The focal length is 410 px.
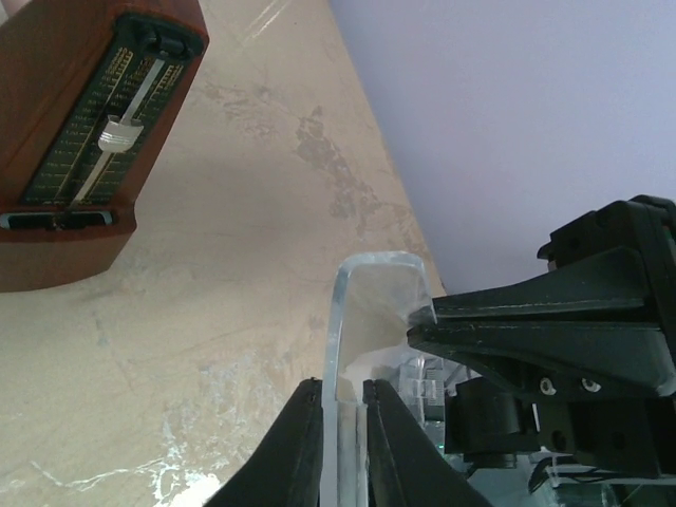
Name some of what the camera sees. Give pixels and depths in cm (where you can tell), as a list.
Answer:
- clear plastic bag (370, 307)
- small brown metronome (63, 211): 22.3 cm

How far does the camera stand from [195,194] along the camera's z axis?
0.376m

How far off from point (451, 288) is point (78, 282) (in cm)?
61.1

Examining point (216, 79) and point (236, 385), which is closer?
point (236, 385)

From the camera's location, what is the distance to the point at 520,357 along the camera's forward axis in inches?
5.46

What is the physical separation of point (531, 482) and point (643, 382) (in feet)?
2.355

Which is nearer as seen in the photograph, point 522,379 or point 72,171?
point 522,379

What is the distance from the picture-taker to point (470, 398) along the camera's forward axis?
428 millimetres

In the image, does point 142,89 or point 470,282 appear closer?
point 142,89

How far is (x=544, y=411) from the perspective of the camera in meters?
0.179

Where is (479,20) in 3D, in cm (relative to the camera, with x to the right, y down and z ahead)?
(22.0, -37.0, 64.5)

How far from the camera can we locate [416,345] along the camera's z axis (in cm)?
14.5

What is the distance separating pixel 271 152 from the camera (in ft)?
1.556

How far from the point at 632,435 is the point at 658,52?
1.945 ft

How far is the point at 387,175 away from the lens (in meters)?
0.673

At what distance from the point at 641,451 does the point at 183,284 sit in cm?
30.8

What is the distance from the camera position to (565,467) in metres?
0.692

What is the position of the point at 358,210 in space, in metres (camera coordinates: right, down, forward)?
(0.027, -0.061, 0.575)
